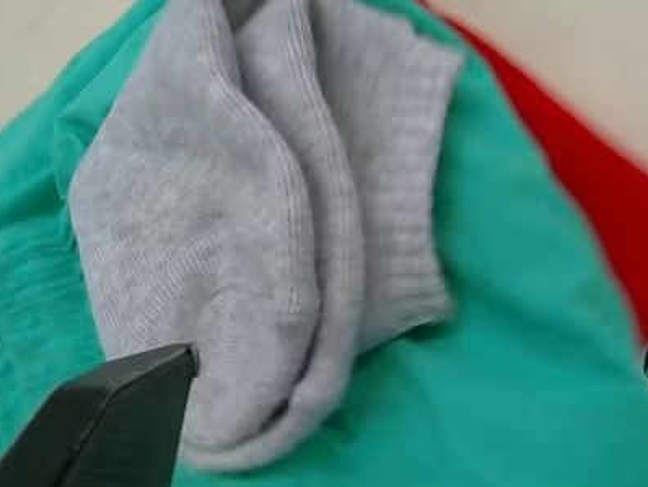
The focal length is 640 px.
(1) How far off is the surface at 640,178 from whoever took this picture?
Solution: About 0.16 meters
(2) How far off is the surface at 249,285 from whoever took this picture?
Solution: About 0.13 meters
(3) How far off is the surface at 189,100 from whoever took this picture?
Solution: About 0.15 meters
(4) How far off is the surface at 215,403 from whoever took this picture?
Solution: About 0.14 meters
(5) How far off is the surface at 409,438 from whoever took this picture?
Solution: About 0.13 meters
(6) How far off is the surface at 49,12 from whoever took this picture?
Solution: About 0.37 meters
